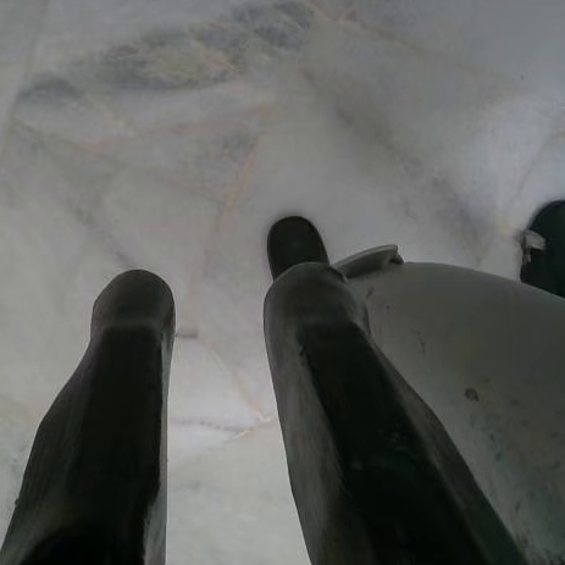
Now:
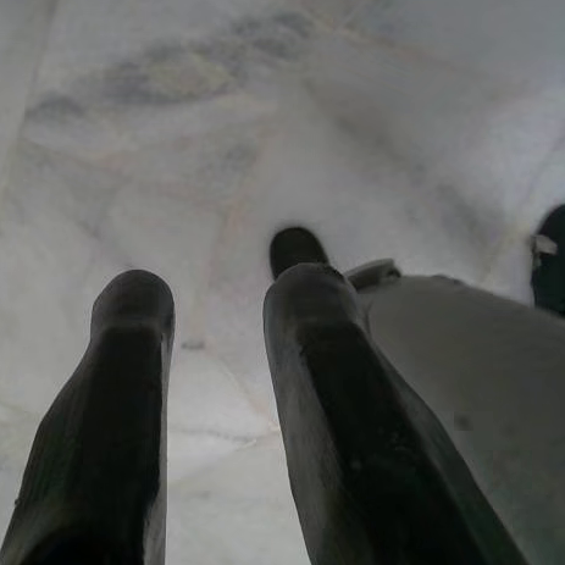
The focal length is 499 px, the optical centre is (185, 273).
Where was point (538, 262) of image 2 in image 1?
[528, 258]
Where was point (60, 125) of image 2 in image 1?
[54, 107]
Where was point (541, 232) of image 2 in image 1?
[531, 228]
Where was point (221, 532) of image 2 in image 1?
[209, 522]
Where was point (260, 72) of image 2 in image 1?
[260, 61]
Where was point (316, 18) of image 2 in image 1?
[318, 8]
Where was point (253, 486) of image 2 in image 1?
[242, 476]
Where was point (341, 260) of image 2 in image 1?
[338, 249]
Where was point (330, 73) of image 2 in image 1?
[330, 64]
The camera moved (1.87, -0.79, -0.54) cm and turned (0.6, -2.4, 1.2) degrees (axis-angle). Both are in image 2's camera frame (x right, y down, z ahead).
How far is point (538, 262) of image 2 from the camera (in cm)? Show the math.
In image 1: (528, 258)
Lens distortion: small
With the camera's turn undone = (528, 258) rotated by (-0.6, 2.4, -1.2) degrees = (559, 255)
Disparity in x = 559 - 538 = 21 px
Pixels from centre = 559 - 185 = 374 px
Depth = (focal length * move right - pixels from centre * move ahead) / disparity = (499 * 1.87 - 374 * (-0.54)) / 21 = (933.13 - (-201.96)) / 21 = 1135.09 / 21 = 54.1 cm
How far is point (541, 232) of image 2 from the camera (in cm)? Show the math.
In image 1: (531, 228)
Lens distortion: small
With the camera's turn undone = (531, 228) rotated by (-0.6, 2.4, -1.2) degrees = (562, 224)
Disparity in x = 562 - 541 = 21 px
Pixels from centre = 562 - 185 = 377 px
Depth = (focal length * move right - pixels from centre * move ahead) / disparity = (499 * 1.87 - 377 * (-0.54)) / 21 = (933.13 - (-203.58)) / 21 = 1136.71 / 21 = 54.1 cm
